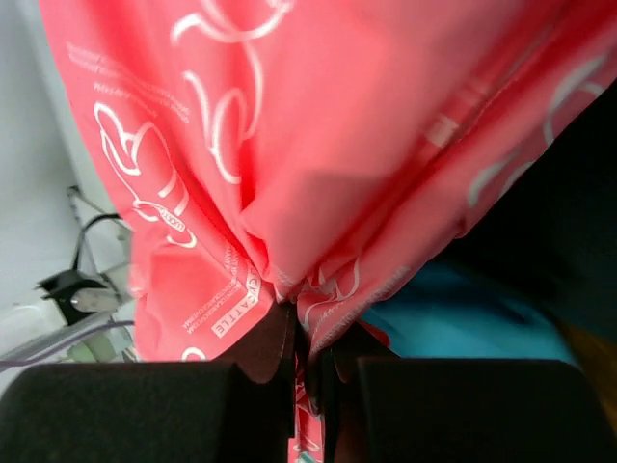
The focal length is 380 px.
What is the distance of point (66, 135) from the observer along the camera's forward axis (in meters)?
0.718

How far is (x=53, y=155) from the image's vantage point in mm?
816

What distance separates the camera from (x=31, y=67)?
2.390ft

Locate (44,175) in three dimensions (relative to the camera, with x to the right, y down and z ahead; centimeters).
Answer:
(-59.0, -13.3, 81.7)

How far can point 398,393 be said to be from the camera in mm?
37

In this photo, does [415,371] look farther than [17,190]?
No

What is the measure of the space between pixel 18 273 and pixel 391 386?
106.1 centimetres

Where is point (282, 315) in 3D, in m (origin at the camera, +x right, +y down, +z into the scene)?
(-0.009, 0.022, 0.107)

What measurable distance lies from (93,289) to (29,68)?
47.9 cm

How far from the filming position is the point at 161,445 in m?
0.030

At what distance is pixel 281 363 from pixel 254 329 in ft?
0.072

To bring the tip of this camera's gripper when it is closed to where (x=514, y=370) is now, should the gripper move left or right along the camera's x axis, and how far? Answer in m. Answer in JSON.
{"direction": "right", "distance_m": 0.021}

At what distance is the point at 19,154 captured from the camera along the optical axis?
2.520ft

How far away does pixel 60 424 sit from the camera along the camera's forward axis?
0.030 metres

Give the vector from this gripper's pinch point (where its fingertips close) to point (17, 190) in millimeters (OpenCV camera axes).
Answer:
(-624, -118, 640)

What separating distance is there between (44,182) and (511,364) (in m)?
1.006

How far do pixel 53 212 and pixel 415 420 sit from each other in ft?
3.375

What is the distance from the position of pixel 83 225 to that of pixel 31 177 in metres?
0.138

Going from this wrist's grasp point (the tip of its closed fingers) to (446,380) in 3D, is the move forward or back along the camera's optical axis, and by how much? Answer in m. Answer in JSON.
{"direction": "back", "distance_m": 0.115}

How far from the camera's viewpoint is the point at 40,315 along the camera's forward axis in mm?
540

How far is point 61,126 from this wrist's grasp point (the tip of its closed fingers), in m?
0.780

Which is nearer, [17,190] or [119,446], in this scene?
[119,446]

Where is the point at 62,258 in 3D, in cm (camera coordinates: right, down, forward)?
(-61.6, 5.3, 91.3)

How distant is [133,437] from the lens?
0.030m

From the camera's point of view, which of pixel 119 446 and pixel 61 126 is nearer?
pixel 119 446
